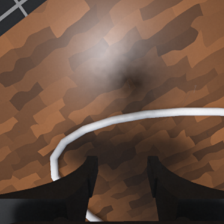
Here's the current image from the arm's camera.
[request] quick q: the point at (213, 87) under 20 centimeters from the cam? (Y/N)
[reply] Y.
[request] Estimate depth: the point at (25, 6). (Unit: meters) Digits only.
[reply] 0.102
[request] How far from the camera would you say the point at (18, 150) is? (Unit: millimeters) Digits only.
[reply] 133
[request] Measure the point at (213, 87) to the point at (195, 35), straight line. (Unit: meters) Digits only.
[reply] 0.043
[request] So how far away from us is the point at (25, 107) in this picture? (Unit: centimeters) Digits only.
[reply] 12.1
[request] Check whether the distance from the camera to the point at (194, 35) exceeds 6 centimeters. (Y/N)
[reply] Y.
